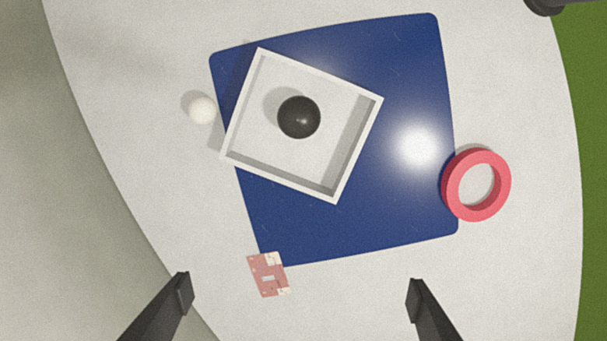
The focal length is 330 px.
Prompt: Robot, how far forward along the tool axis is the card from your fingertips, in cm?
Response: 30.9 cm

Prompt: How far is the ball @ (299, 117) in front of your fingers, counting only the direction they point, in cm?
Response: 25.9 cm

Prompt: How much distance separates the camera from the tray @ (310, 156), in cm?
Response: 45.6 cm

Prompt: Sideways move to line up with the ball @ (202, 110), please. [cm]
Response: 14.2 cm left

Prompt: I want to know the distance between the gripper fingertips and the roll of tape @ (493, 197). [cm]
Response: 42.4 cm

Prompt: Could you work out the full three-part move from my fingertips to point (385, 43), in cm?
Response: 9.8 cm right, 13.9 cm up and 32.4 cm forward

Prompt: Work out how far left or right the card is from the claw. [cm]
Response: 7.3 cm left

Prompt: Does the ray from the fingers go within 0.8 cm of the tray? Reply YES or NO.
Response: NO

